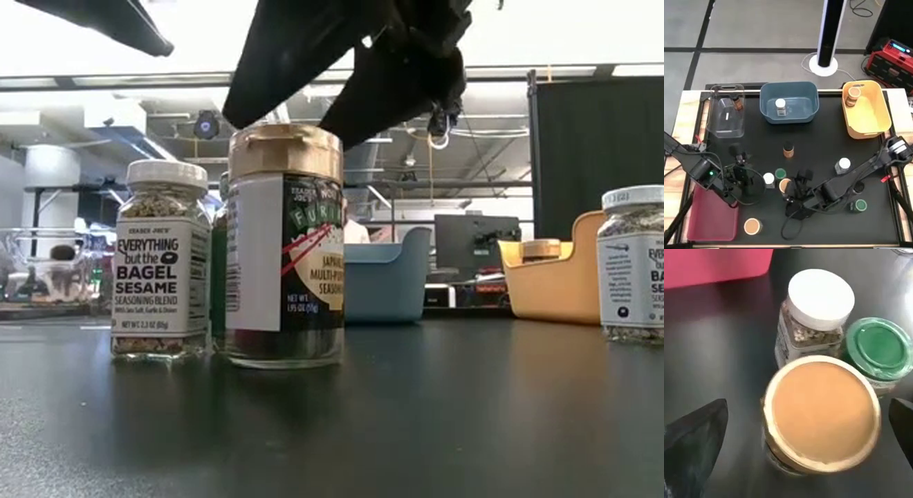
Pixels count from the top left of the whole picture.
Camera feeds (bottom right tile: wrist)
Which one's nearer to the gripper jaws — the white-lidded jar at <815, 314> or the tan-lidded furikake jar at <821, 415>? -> the tan-lidded furikake jar
